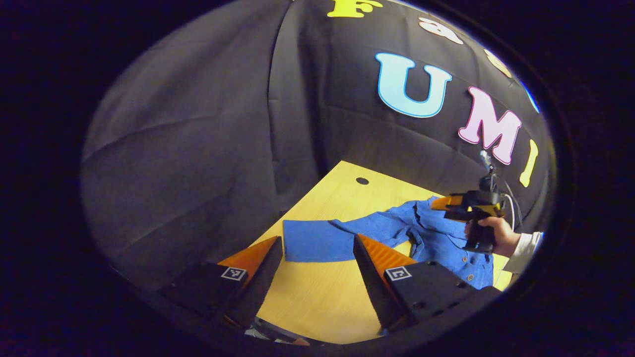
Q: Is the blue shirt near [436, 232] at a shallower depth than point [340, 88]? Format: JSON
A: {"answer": true}
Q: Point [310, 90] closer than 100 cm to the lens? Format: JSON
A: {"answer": true}
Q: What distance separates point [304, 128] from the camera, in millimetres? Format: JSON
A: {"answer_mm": 745}
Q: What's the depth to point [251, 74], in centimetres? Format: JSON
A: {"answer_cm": 43.4}
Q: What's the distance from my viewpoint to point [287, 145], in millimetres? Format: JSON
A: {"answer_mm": 735}
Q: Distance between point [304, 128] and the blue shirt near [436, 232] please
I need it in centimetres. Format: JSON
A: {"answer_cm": 75.2}
